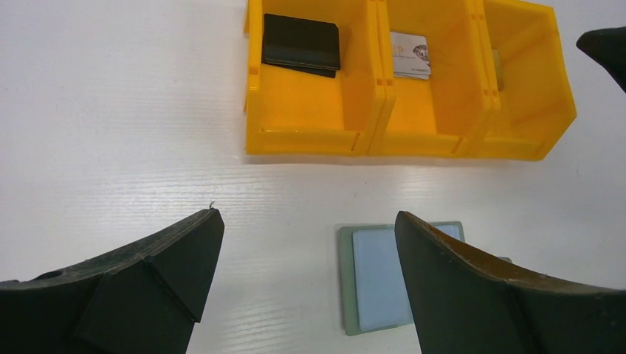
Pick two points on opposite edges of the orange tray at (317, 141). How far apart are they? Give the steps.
Real span: about 11.7 cm
Edges: (248, 77), (382, 77)
Span in pixels = 382 - 248 = 134 px
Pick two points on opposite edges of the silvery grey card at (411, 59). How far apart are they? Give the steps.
Real span: about 5.2 cm
Edges: (408, 34), (413, 75)
Span in pixels = sqrt((413 - 408)^2 + (75 - 34)^2) = 41 px
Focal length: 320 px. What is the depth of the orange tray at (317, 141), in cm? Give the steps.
Distance from the camera = focal length * real span / span in pixels = 320 * 11.7 / 134 = 27.9 cm
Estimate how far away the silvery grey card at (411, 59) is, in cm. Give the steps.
Distance from the camera = focal length * real span / span in pixels = 320 * 5.2 / 41 = 40.6 cm
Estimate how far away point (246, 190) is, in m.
0.312
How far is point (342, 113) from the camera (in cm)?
35.4
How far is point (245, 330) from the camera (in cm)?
28.9
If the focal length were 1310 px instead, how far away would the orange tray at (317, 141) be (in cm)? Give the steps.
Distance from the camera = focal length * real span / span in pixels = 1310 * 11.7 / 134 = 114.4 cm
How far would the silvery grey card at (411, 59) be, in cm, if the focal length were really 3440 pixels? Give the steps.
Distance from the camera = focal length * real span / span in pixels = 3440 * 5.2 / 41 = 436.3 cm
